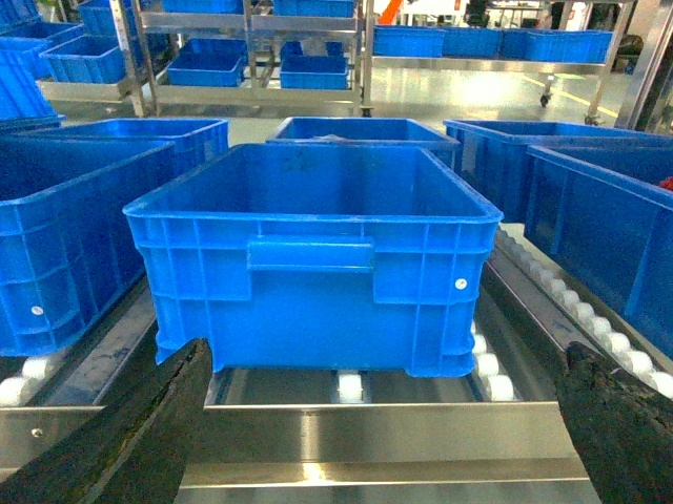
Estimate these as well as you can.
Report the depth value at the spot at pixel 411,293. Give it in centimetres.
Around 37.3 cm
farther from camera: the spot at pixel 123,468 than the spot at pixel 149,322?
No
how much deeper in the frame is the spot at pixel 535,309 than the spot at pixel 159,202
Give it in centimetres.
Around 12.1 cm
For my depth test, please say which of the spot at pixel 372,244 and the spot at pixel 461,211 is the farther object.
The spot at pixel 461,211
